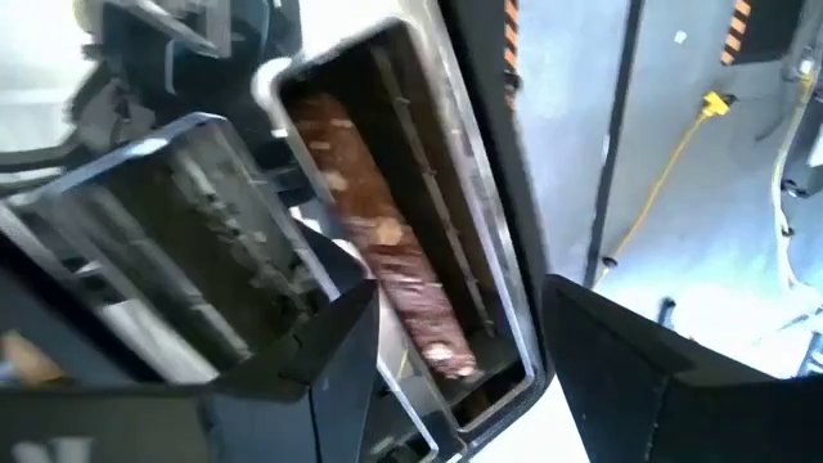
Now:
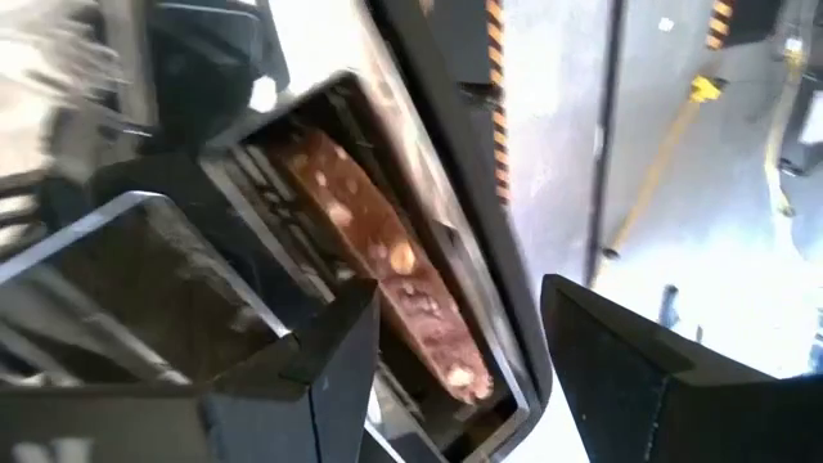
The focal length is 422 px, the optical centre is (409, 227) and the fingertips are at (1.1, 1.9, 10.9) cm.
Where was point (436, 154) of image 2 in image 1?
[472, 116]
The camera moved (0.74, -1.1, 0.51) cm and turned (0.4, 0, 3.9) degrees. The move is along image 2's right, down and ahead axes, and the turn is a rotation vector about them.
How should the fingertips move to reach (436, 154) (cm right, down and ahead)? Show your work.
Same point in image 1: (472, 116)
Lens distortion: small
Corrected for the turn = (472, 116) rotated by (-0.4, 0, -3.9) degrees = (464, 115)
Parallax in y = 115 - 154 = -39 px
Pixels from centre = 115 - 227 = -112 px
Depth = (focal length × move down - pixels from centre × move ahead) / parallax = (422 × (-1.1) - (-112) × 0.51) / (-39) = (-464.2 - (-57.12)) / (-39) = -407.08 / (-39) = 10.4 cm
Right of the camera = (x - centre x) × depth / focal length = (436 - 409) × 10.4 / 422 = 0.7 cm
Down from the camera = (y - centre y) × depth / focal length = (154 - 227) × 10.4 / 422 = -1.8 cm
Offset = (right, down, depth) - fingertips = (0.7, -1.8, 10.4) - (1.1, 1.9, 10.9) = (-0.4, -3.7, -0.5) cm
Is that point where the fingertips would close? no
